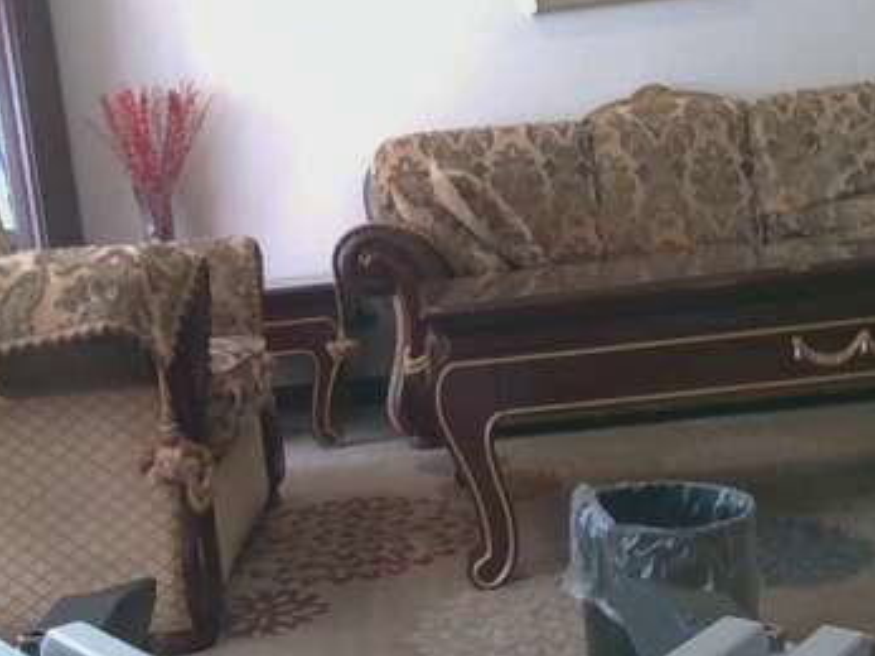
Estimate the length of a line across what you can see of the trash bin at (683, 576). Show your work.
True size ≈ 23.1 cm
Opposite edges: (566, 582), (759, 573)
Size in the image = √((759 - 566)² + (582 - 573)²) = 193 px
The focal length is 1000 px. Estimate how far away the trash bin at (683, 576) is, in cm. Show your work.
Distance from the camera = focal length × true size / size in the image = 1000 × 23.1 / 193 = 119.7 cm
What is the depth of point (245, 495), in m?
2.082
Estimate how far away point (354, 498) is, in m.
2.491
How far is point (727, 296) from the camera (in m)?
1.652
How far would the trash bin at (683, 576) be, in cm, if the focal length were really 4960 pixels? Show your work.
Distance from the camera = focal length × true size / size in the image = 4960 × 23.1 / 193 = 593.7 cm
